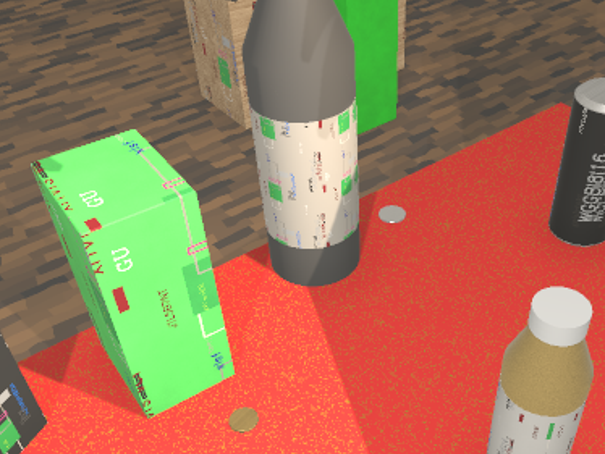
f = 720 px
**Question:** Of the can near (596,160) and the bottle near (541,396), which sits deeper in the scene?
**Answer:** the can

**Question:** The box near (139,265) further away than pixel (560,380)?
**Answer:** yes

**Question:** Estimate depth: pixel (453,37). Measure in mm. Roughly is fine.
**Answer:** 2371 millimetres

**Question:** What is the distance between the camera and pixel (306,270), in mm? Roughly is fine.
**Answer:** 575 millimetres

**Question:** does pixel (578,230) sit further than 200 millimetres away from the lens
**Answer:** yes

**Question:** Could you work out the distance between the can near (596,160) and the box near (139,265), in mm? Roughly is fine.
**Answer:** 349 millimetres

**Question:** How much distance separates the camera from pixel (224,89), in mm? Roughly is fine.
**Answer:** 1998 millimetres

